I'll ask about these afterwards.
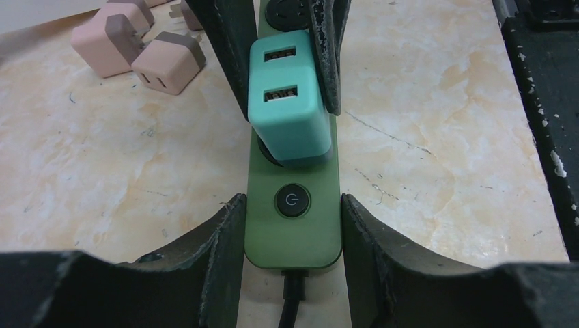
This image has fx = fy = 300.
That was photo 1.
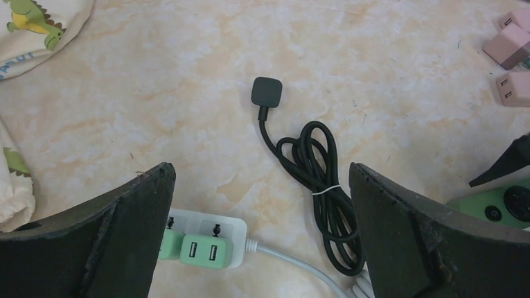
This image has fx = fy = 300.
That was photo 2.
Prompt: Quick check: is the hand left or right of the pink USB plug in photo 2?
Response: left

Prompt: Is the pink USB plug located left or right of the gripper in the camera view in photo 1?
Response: left

